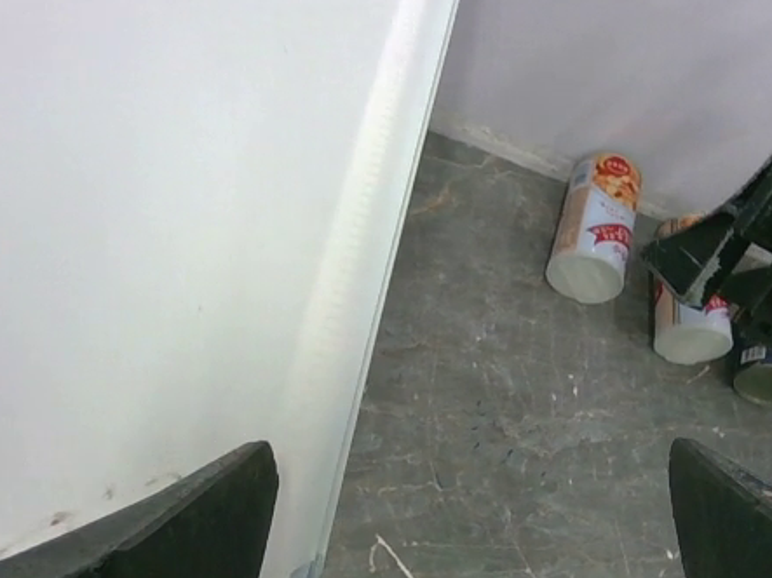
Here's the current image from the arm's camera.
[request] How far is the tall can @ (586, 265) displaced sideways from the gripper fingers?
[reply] Right 93 mm.
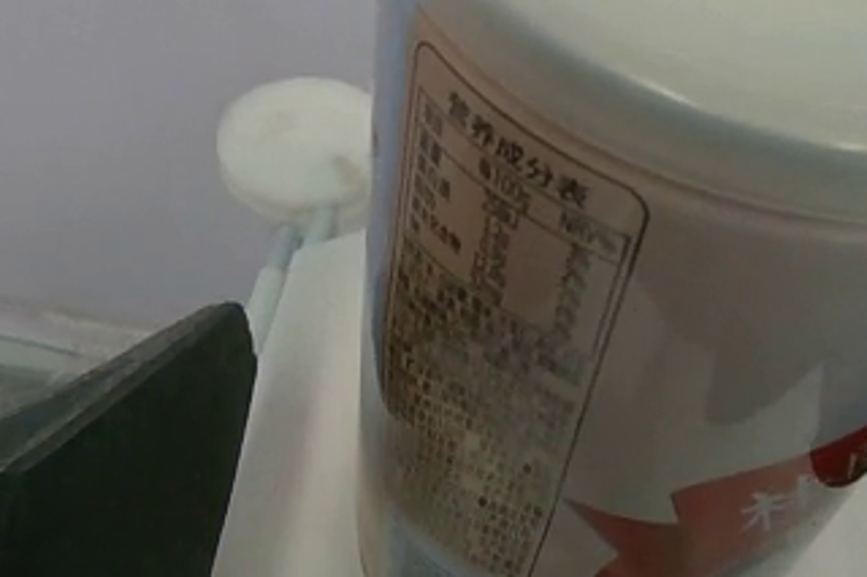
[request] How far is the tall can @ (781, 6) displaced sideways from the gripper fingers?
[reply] Right 16 mm.
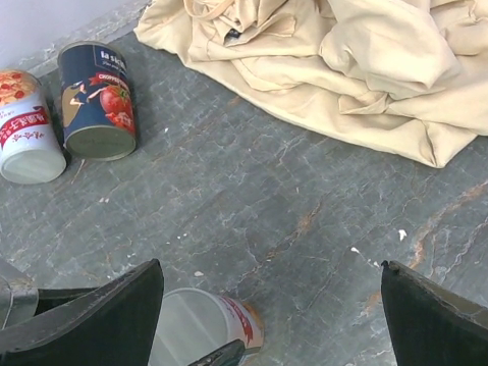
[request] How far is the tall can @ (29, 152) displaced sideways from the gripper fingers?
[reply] Left 262 mm.
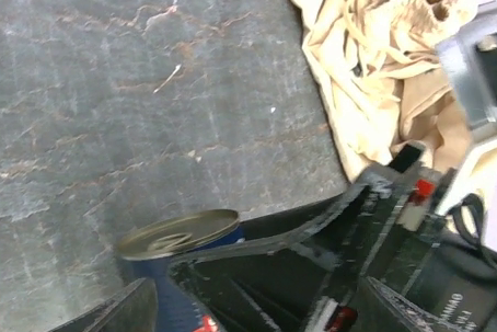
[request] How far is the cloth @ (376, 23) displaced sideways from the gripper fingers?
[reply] Right 121 mm.
